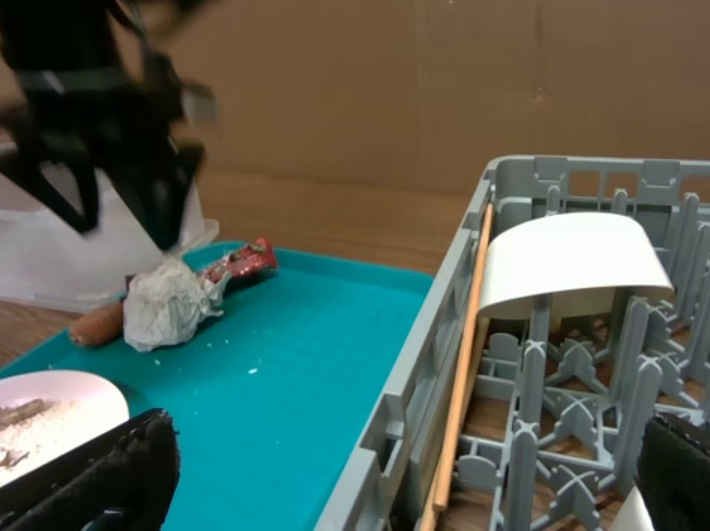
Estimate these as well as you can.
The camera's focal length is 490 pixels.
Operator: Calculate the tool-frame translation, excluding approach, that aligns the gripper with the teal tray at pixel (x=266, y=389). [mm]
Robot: Shift 103 millimeters left and 161 millimeters down.
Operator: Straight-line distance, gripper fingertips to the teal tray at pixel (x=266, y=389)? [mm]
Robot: It measures 284 millimeters.
